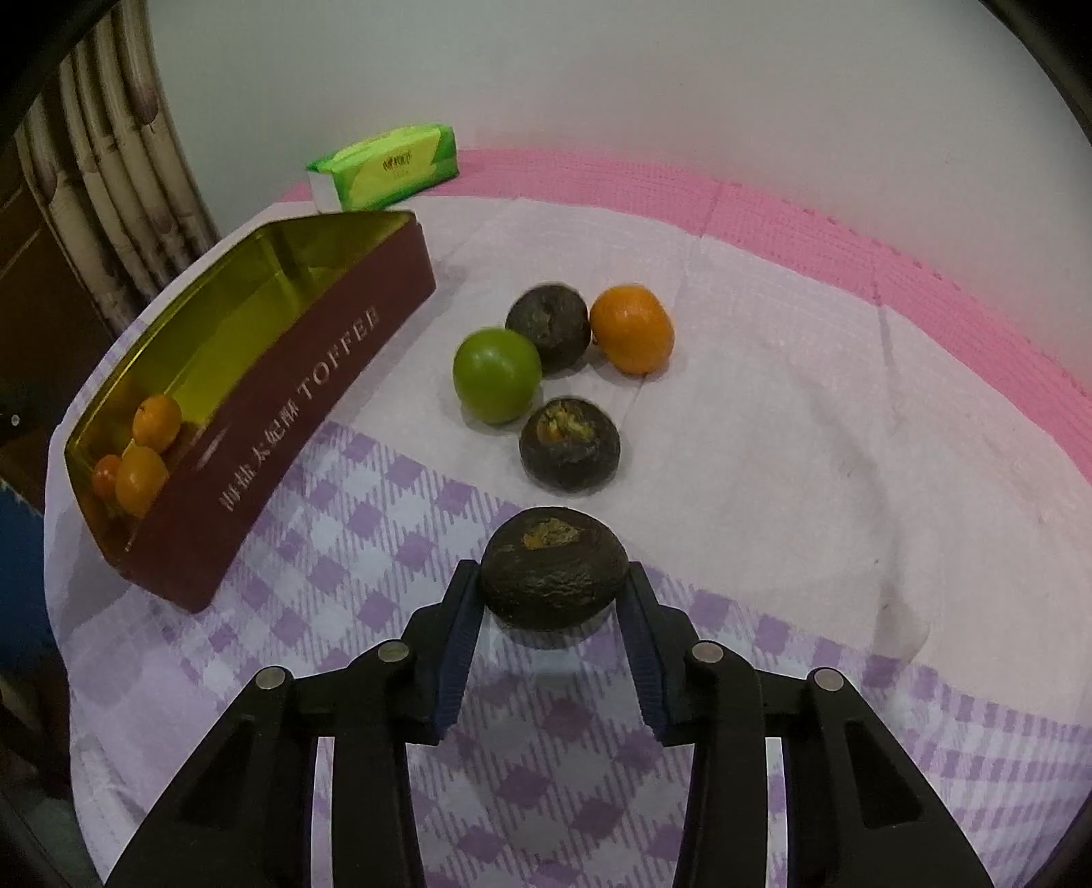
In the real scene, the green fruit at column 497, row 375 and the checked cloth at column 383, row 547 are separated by 7.7 centimetres, point to point.
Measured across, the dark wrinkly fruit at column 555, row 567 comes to 4.0 centimetres.
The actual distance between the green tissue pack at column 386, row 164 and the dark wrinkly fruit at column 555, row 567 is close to 38.8 centimetres.
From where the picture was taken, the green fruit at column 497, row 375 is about 15.3 centimetres away.
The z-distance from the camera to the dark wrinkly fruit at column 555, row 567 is 10.3 centimetres.
